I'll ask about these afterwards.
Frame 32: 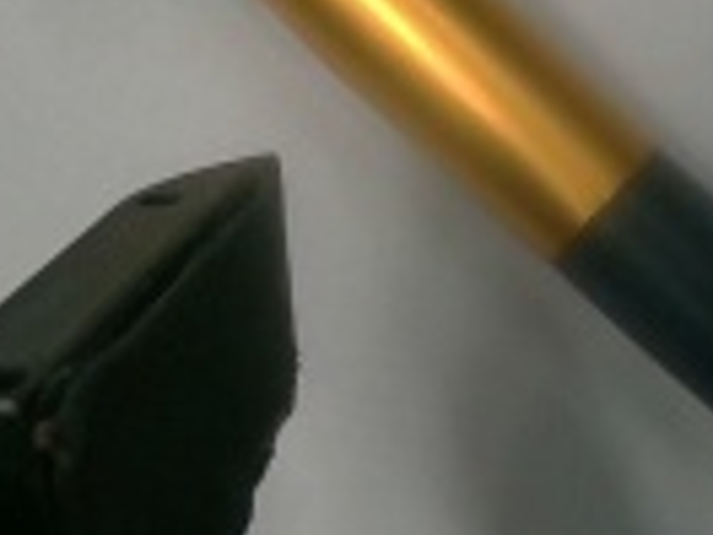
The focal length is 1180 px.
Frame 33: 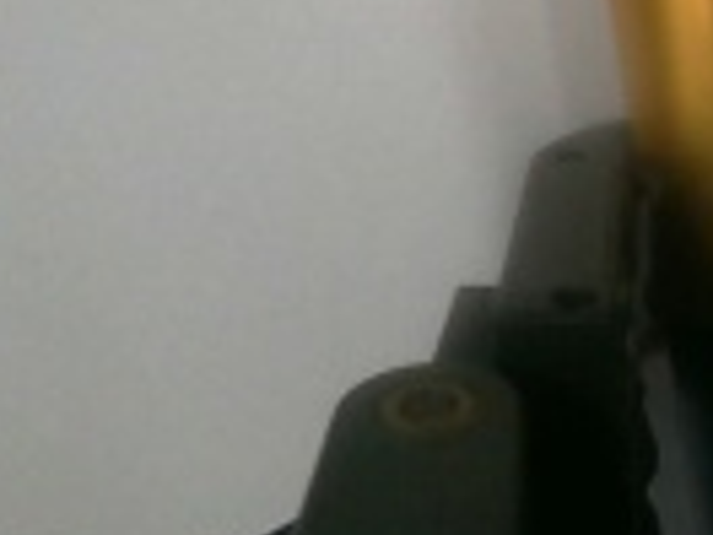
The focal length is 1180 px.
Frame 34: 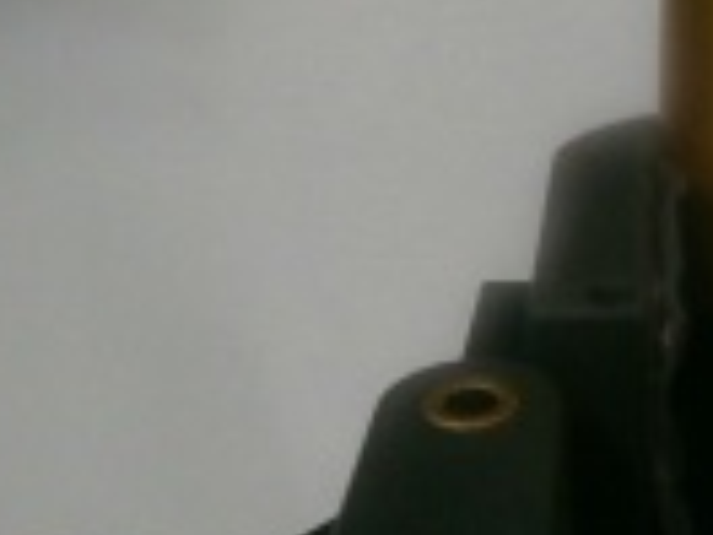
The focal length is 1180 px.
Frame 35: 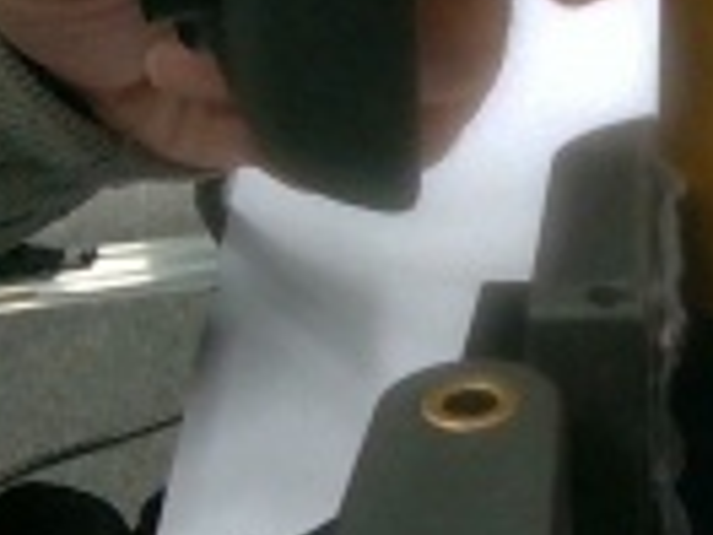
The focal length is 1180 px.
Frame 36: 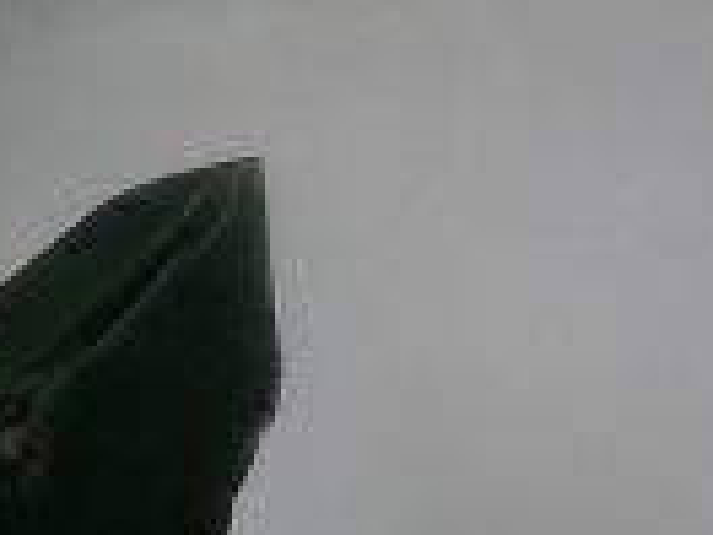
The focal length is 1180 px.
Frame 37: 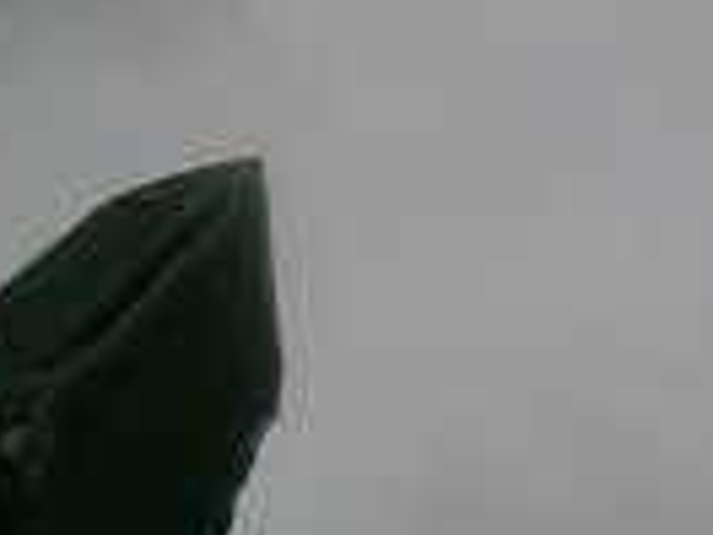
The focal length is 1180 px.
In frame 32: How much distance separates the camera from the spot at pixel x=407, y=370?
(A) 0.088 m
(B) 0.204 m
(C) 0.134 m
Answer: C
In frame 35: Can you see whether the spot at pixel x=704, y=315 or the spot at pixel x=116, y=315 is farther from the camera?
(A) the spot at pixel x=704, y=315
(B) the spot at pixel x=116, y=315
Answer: B
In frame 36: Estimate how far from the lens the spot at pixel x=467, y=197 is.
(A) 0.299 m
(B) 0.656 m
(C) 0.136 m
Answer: A
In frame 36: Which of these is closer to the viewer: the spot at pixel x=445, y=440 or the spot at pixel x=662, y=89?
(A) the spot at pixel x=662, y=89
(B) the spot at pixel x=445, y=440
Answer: B
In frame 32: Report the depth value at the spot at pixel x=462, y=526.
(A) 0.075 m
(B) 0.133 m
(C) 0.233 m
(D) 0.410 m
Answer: B
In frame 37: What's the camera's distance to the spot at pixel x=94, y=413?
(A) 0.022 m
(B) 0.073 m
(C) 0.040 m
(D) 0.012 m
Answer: B
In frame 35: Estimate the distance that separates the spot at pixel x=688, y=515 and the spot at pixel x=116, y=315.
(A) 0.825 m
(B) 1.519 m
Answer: B
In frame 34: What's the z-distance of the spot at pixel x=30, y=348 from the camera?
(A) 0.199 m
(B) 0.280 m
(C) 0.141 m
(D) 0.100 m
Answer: B
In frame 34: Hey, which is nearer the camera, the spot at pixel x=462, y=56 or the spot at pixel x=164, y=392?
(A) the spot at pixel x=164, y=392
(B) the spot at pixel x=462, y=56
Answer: A
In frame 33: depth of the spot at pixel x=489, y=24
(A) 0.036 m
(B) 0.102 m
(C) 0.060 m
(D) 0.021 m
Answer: B
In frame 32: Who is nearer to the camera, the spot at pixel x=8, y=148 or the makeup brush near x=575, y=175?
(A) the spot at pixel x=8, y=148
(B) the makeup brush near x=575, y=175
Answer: B
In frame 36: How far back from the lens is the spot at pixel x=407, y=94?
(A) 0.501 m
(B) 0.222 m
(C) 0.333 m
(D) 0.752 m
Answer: C
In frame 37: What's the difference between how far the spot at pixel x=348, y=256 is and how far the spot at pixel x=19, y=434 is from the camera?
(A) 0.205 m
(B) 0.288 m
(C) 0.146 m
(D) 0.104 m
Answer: A
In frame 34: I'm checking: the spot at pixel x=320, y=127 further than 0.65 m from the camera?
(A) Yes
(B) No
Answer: B
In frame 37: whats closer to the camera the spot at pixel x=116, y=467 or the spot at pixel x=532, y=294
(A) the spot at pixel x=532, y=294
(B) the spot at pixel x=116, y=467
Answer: B
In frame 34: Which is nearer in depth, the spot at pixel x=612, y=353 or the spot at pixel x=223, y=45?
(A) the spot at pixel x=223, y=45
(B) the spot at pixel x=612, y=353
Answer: B
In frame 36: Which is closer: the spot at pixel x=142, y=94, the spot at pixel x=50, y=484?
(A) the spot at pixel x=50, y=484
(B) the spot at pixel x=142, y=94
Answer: A
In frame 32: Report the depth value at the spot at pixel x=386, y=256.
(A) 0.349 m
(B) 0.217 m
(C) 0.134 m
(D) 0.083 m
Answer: C
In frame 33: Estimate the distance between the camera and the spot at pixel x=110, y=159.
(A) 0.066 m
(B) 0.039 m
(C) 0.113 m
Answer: C
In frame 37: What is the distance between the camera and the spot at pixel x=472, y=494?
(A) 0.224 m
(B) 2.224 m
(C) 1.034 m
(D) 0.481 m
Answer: A
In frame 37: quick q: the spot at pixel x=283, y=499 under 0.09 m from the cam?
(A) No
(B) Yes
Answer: A
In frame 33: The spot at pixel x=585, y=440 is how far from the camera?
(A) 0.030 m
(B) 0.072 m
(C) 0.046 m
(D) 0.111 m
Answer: B
